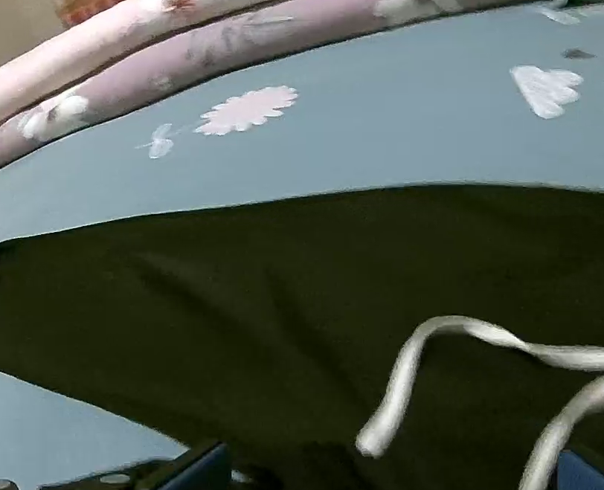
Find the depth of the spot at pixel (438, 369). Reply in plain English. Relative to the camera, the spot at pixel (438, 369) sits at a depth of 28.1cm.
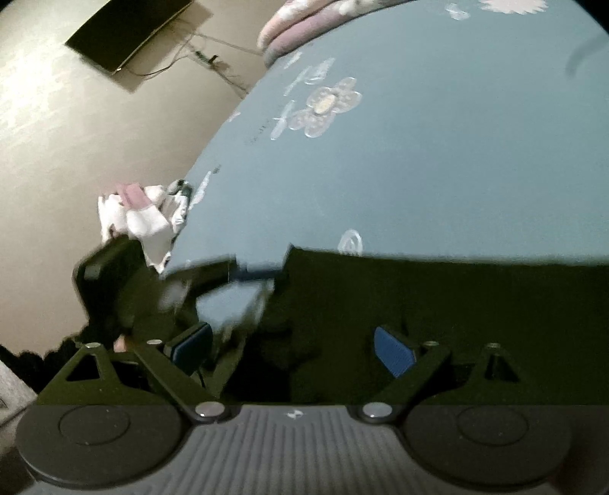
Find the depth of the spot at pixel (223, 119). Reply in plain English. Relative to the camera, the spot at pixel (223, 119) sits at a depth of 152.9cm.
